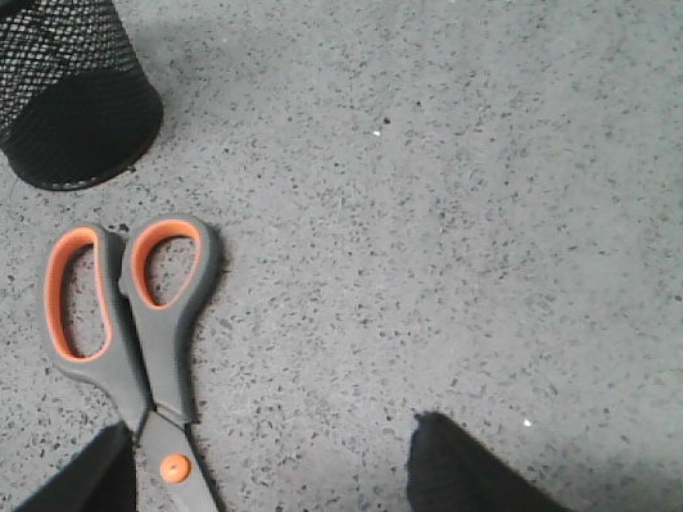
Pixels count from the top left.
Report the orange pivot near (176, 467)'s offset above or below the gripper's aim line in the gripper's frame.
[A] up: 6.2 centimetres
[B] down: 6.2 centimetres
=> B
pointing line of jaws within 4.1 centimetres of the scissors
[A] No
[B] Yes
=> A
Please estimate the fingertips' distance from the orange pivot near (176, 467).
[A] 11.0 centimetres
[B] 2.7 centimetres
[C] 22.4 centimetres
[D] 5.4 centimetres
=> A
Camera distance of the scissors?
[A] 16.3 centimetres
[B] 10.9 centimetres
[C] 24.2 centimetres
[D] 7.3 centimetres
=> C
